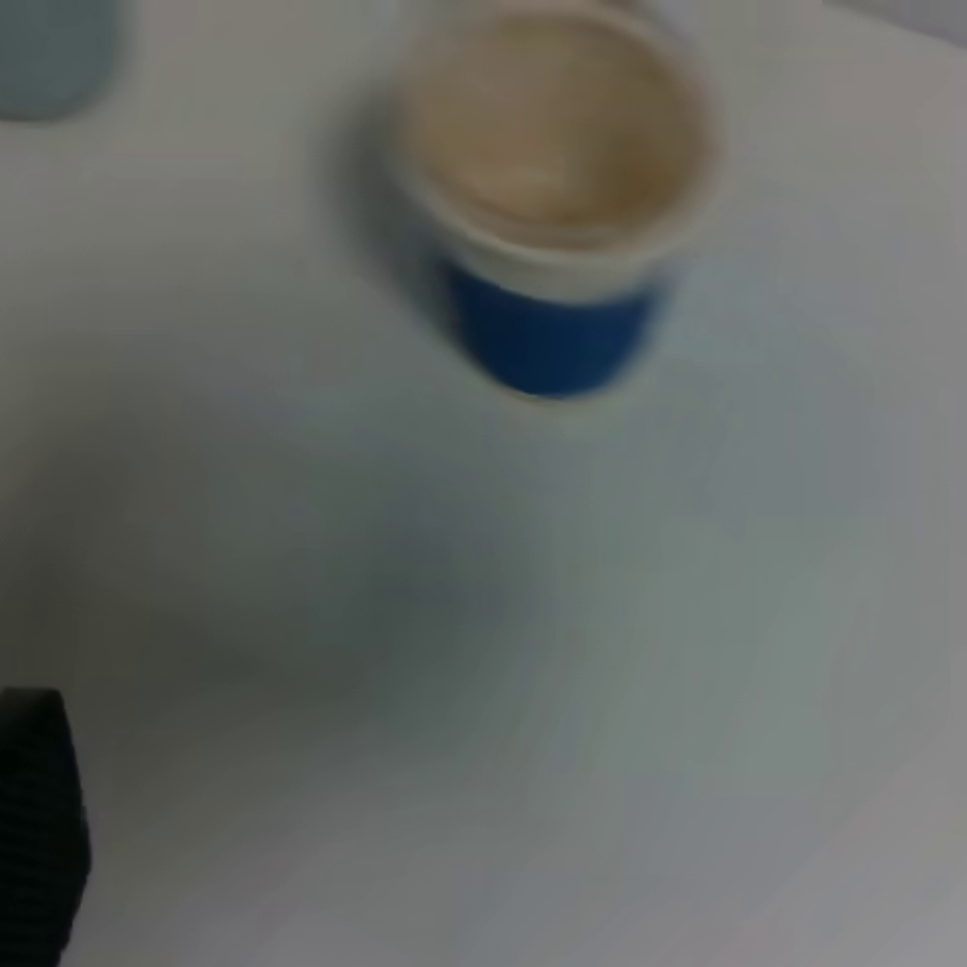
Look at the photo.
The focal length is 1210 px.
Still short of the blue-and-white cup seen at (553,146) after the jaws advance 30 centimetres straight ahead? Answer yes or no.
No.
